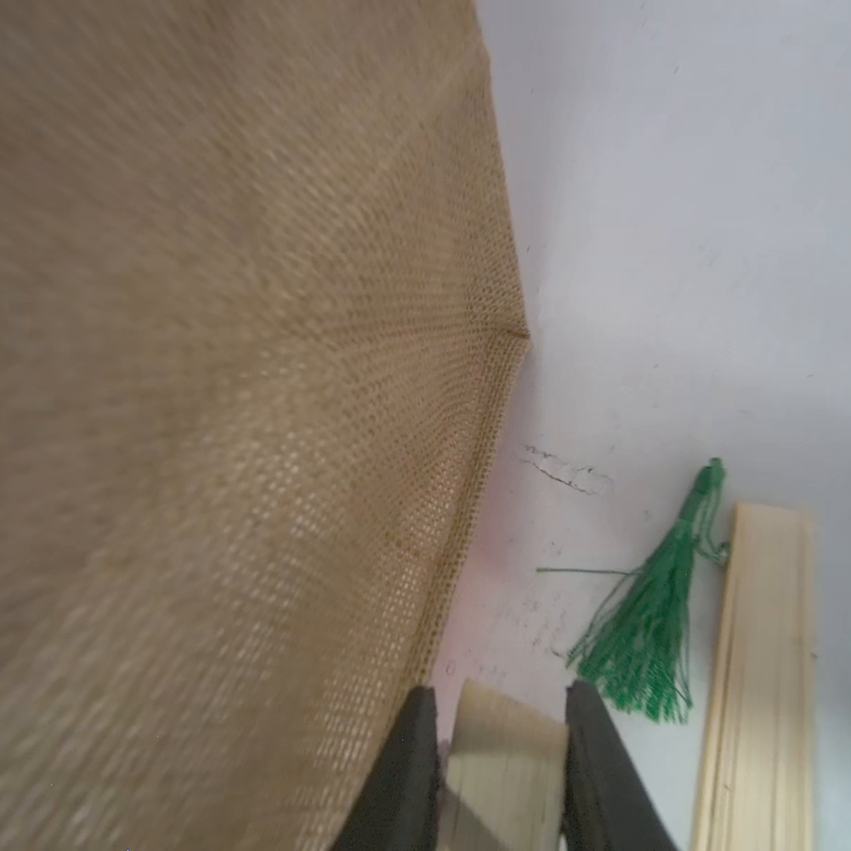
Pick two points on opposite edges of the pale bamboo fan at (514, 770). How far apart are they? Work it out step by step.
True size ≈ 1.7 cm
Endpoints: (445, 765), (565, 774)
Size in the image = √((565 − 445)² + (774 − 765)²) = 120 px
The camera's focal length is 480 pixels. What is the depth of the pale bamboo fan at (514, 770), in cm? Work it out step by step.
Depth = focal length × true size ÷ size in the image = 480 × 1.7 ÷ 120 = 6.8 cm
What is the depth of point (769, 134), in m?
0.218
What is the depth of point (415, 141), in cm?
9.9
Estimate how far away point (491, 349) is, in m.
0.199
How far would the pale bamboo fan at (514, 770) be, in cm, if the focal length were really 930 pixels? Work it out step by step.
Depth = focal length × true size ÷ size in the image = 930 × 1.7 ÷ 120 = 13.2 cm
